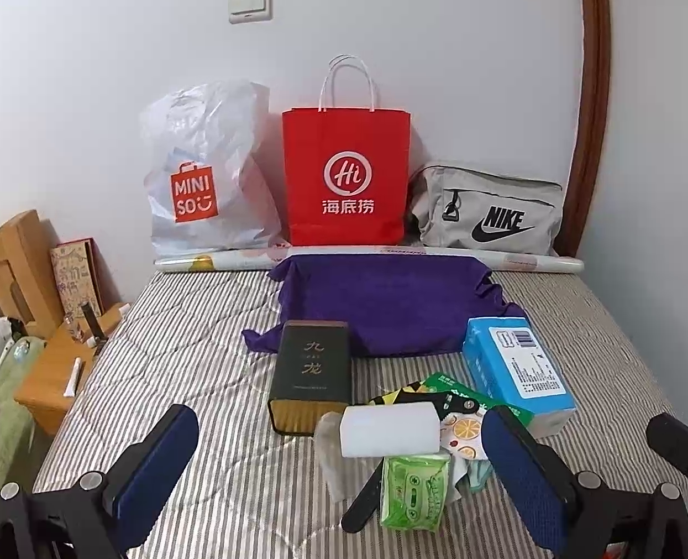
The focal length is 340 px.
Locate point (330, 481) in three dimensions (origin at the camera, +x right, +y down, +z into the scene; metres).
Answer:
(-0.012, 0.181, 0.267)

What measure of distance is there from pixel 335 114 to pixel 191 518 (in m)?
0.607

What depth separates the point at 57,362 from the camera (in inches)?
23.50

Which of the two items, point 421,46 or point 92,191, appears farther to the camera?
point 92,191

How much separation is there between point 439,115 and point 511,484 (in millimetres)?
730

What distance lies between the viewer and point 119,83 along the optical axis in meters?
0.540

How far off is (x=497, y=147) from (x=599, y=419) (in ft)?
2.022

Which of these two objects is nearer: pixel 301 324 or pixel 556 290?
pixel 301 324

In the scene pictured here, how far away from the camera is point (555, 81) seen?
60.2 cm

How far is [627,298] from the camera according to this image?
0.584m

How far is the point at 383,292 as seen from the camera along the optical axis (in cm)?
54.8

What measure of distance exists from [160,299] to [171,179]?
0.212 meters

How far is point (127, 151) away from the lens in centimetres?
62.5

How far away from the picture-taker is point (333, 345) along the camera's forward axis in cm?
35.8

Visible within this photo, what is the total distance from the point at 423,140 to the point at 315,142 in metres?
0.260

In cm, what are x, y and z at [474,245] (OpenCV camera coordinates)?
(25.7, -7.0, 63.3)

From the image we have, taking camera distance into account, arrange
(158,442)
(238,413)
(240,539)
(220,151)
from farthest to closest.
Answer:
(220,151) > (238,413) > (240,539) > (158,442)

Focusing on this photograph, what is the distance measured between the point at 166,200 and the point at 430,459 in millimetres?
578

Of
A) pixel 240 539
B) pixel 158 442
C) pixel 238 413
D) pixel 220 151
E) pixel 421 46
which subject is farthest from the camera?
pixel 421 46

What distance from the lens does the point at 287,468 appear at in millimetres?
294

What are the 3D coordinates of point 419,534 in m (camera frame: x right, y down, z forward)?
(0.068, 0.225, 0.234)

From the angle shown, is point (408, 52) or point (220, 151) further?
point (408, 52)

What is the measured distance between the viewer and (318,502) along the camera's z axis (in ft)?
0.864
